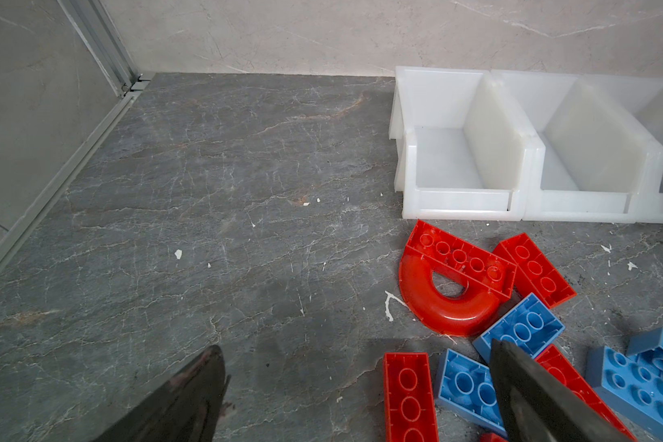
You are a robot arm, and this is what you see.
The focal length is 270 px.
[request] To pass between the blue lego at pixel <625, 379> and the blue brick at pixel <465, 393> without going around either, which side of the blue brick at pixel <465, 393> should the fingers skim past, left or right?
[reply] Right
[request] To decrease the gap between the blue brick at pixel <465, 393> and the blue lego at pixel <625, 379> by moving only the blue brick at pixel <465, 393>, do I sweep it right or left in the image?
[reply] Right
